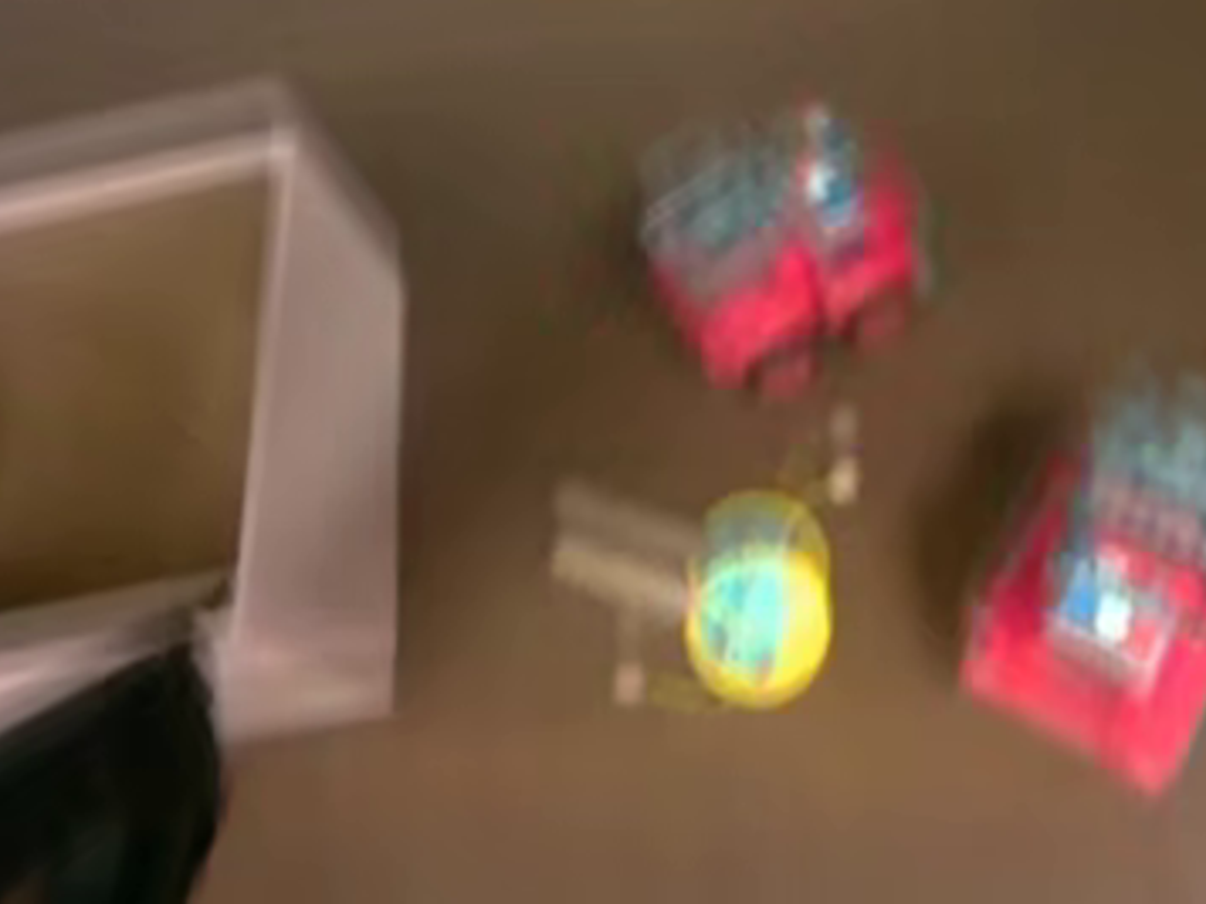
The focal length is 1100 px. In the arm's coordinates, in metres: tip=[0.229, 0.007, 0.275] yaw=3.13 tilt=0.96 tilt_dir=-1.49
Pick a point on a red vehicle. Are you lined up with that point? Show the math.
Red vehicle: at (780, 214)
Where the gripper would land, going straight down: (869, 858)
Offset right in the image ≈ -0.019 m
Offset up in the image ≈ 0.197 m
Image right, in the arm's axes = (cos(yaw), sin(yaw)) = (cos(3.13), sin(3.13)) = (-1.000, 0.012)
Image up, in the arm's axes = (-sin(yaw), cos(yaw)) = (-0.012, -1.000)
Move = offset right * image right + offset up * image up = -0.019 * (-1.000, 0.012) + 0.197 * (-0.012, -1.000) = (0.017, -0.197) m
Goal = tip + move = (0.229, 0.007) + (0.017, -0.197) = (0.246, -0.190) m
Distance to move = sqrt(0.017^2 + (-0.197)^2) = 0.198 m
Lined up (within 0.02 m)? 0.198 >= 0.02, so no
